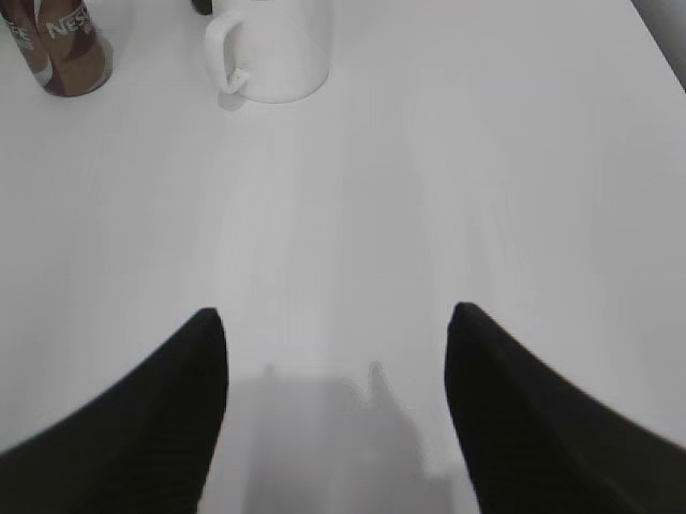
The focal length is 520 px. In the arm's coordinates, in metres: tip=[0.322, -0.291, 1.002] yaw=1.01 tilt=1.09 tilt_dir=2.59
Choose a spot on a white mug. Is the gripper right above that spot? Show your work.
White mug: pixel (273, 48)
Going straight down, the gripper lands at: (344, 502)
Offset right in the picture: about -0.042 m
Offset up in the picture: about 0.271 m
Picture right, in the arm's axes = (cos(yaw), sin(yaw)) = (cos(1.01), sin(1.01)) = (0.532, 0.847)
Picture up, in the arm's axes = (-sin(yaw), cos(yaw)) = (-0.847, 0.532)
Move = offset right * picture right + offset up * picture up = -0.042 * (0.532, 0.847) + 0.271 * (-0.847, 0.532) = (-0.252, 0.109) m
New position = tip + move = (0.322, -0.291) + (-0.252, 0.109) = (0.070, -0.182) m
Distance to move = sqrt((-0.252)^2 + 0.109^2) = 0.275 m
Lined up (within 0.02 m)? 0.275 >= 0.02, so no
